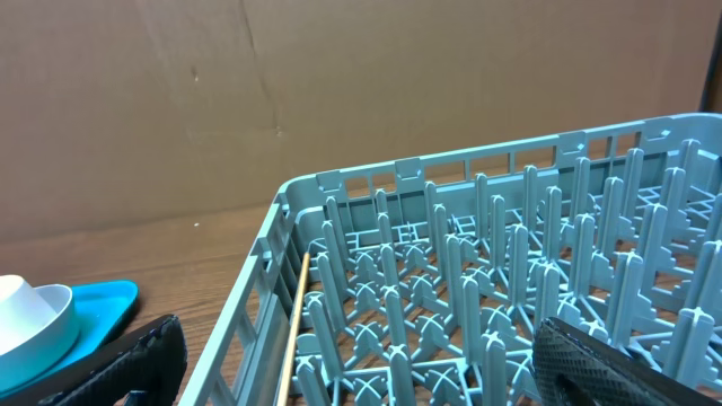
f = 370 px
Query: How far apart are the jaw tips and the thin wooden stick @ 287,371? Tell me briefly.
Result: Close to 8.7 inches.
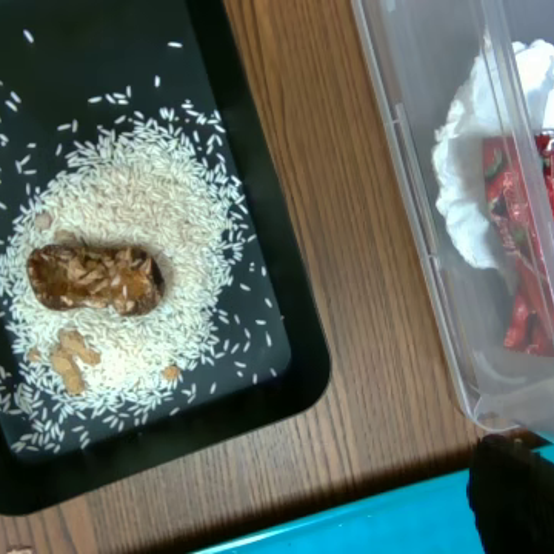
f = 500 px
Query: How far apart are the jaw tips and the shallow black rectangular plastic tray @ 42,479? Tell me briefly.
Result: Close to 8.3 inches.
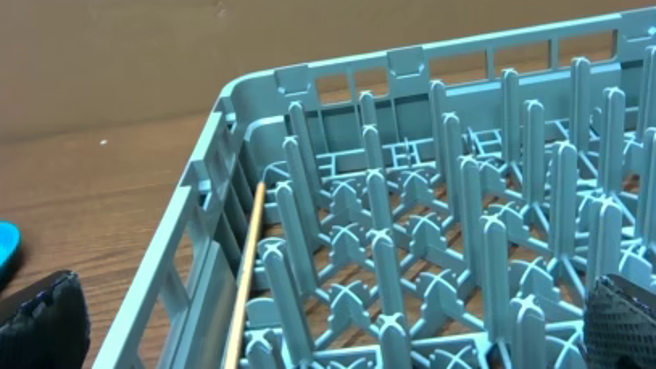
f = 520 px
Query: How far apart are the jaw tips and the thin wooden stick @ 232,353? Tell me briefly.
Result: Close to 8.7 inches.
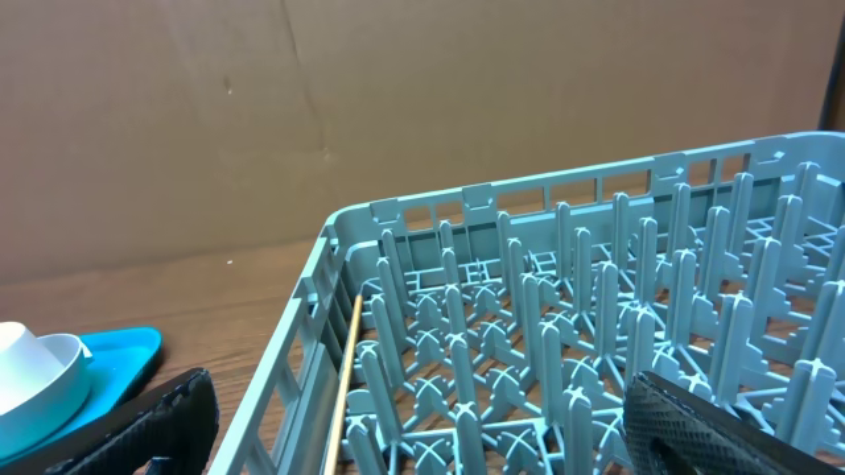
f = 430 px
Query: How far apart are the jaw tips and the thin wooden stick @ 338,416? Tell me briefly.
Result: Close to 9.0 inches.
